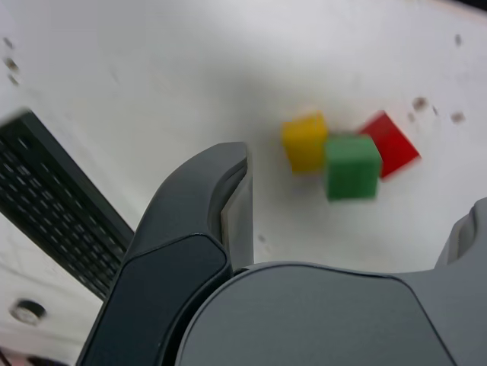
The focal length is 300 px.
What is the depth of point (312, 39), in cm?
24.7
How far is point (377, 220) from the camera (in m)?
0.349
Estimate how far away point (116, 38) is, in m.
0.264
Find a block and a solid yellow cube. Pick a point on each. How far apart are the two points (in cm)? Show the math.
Block: at (398, 152), depth ≈ 27.3 cm
Solid yellow cube: at (305, 135), depth ≈ 27.4 cm
Gap across the image ≈ 8.7 cm
Depth gap = 27.4 - 27.3 = 0.1 cm
Distance = √(gap across the image² + depth gap²) = √(8.7² + 0.1²) = 8.7 cm
